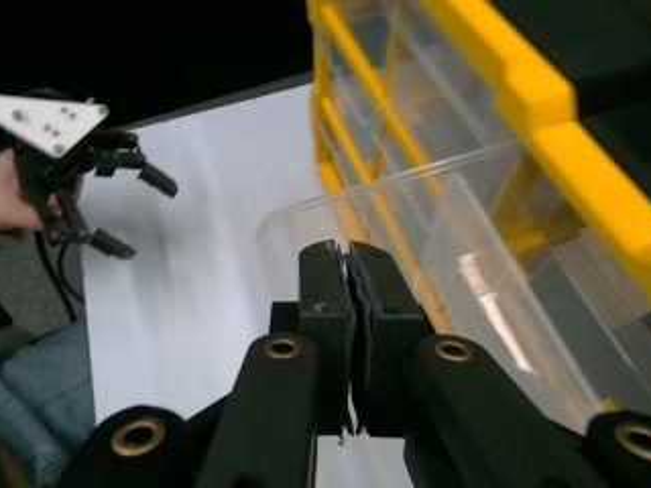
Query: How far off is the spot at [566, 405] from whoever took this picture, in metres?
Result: That's 0.145 metres.
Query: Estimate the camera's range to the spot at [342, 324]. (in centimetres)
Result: Estimated at 7.7 centimetres.
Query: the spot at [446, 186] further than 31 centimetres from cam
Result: No.
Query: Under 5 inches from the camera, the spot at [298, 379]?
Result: Yes.
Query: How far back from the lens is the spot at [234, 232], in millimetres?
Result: It's 502 millimetres away.
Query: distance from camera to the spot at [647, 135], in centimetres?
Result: I'd say 15.8 centimetres.
